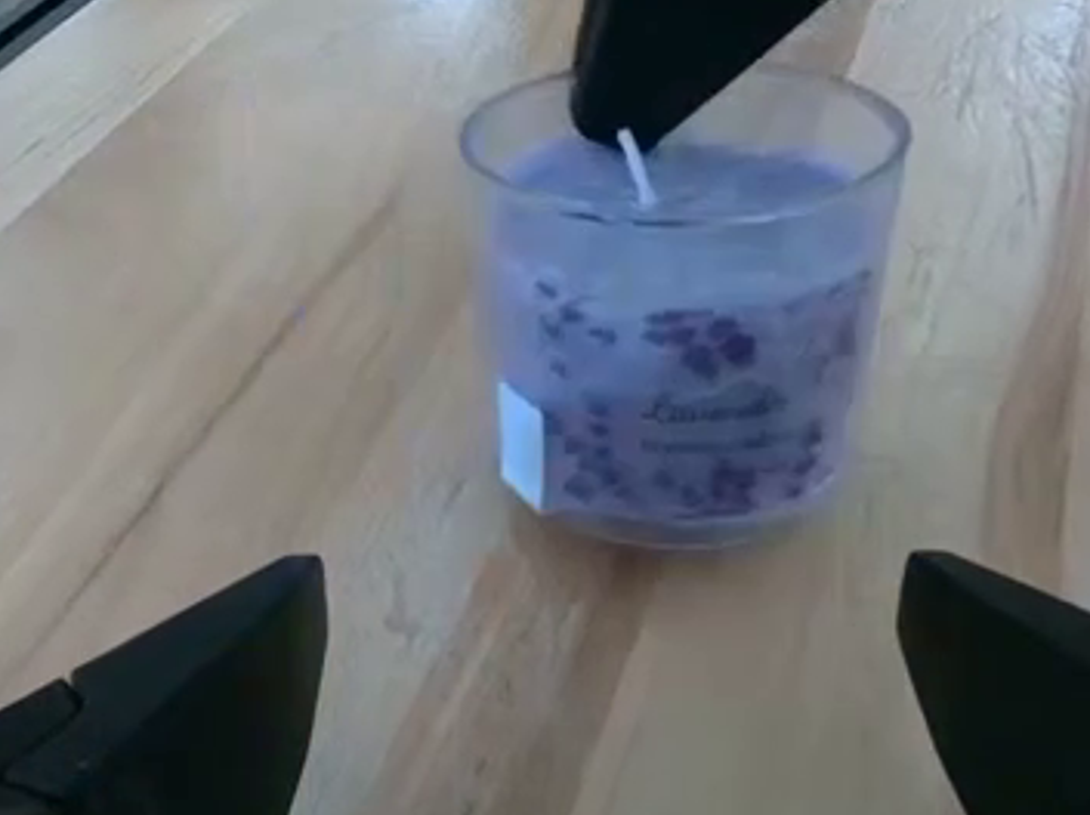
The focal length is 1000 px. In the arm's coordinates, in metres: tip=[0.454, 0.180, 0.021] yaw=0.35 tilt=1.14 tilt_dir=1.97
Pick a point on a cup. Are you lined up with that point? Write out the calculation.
Cup: at (683, 294)
Where the gripper would land if it went straight down: (612, 669)
Error right in the picture ≈ 0.010 m
Error up in the picture ≈ 0.022 m
Picture right, in the arm's axes = (cos(yaw), sin(yaw)) = (cos(0.35), sin(0.35)) = (0.939, 0.343)
Picture up, in the arm's axes = (-sin(yaw), cos(yaw)) = (-0.343, 0.939)
Move = error right × picture right + error up × picture up = 0.010 × (0.939, 0.343) + 0.022 × (-0.343, 0.939) = (0.002, 0.024) m
Target = tip + move = (0.454, 0.180) + (0.002, 0.024) = (0.456, 0.204) m
Length of the move = √(0.002² + 0.024²) = 0.024 m
Lined up (within 0.02 m)? 0.024 ≥ 0.02, so no
